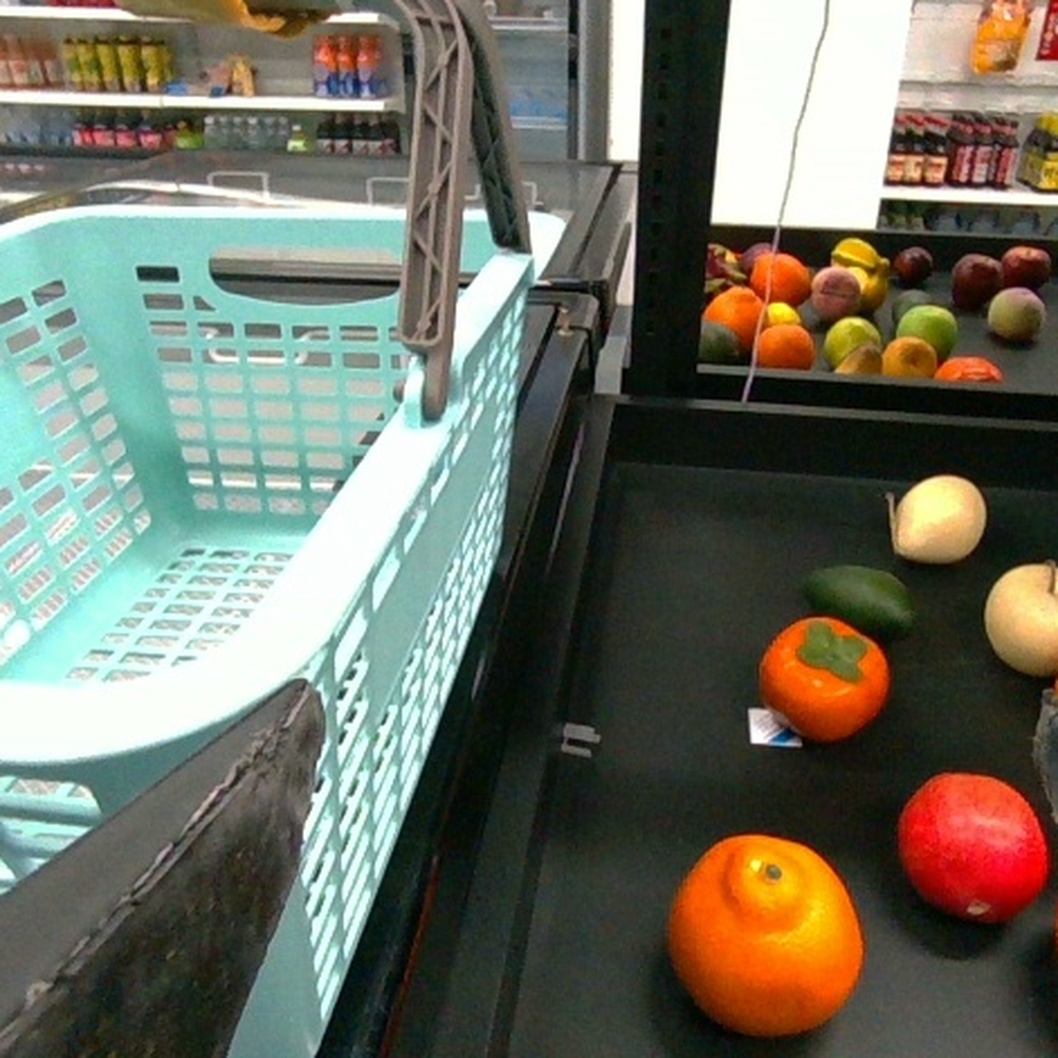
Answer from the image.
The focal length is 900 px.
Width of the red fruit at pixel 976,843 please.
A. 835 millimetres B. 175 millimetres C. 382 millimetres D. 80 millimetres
D
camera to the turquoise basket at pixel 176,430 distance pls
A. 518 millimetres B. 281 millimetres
A
